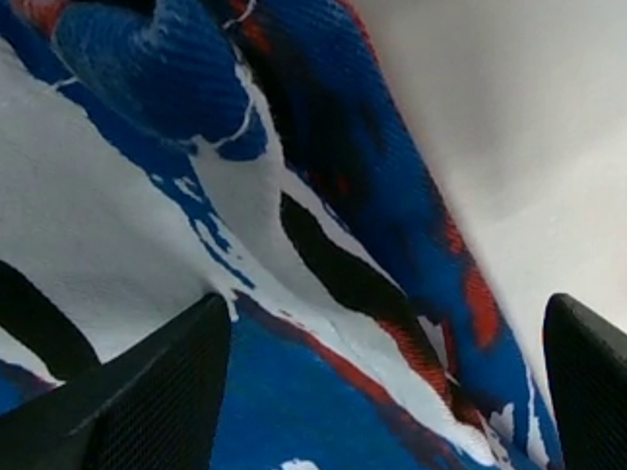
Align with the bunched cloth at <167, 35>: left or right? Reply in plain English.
Aligning the TCP with the bunched cloth at <167, 35> requires a shift to the left.
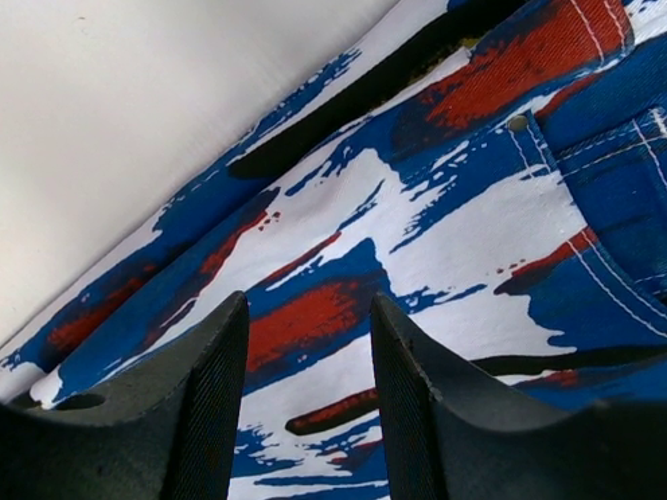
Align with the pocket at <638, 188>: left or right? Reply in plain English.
Aligning the TCP with the pocket at <638, 188> requires a shift to the right.
